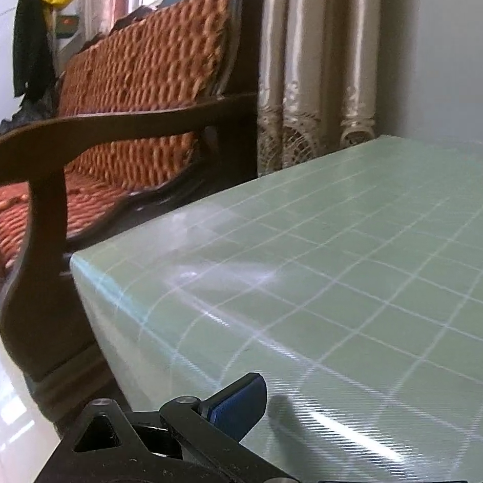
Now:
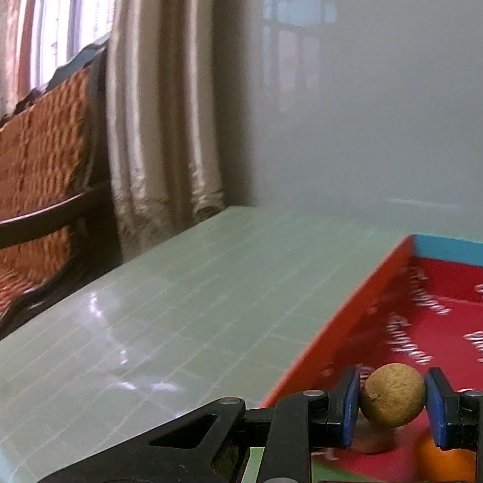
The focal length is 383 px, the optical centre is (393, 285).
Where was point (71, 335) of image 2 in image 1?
[273, 218]
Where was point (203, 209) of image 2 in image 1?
[355, 133]
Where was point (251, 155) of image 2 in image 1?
[408, 89]
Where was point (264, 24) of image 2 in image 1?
out of view
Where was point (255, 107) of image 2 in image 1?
[419, 45]
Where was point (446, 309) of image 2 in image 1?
out of view
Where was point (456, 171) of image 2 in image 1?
out of view
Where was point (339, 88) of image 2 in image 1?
out of view
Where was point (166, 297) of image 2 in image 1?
[377, 196]
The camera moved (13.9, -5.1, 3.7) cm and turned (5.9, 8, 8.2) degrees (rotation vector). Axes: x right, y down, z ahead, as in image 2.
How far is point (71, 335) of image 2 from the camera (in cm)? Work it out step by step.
Same point in image 1: (273, 218)
Lens distortion: too large to triangulate
Depth ≈ 24.2 cm
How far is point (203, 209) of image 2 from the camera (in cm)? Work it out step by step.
Same point in image 1: (355, 133)
Lens distortion: too large to triangulate
Depth ≈ 58.5 cm
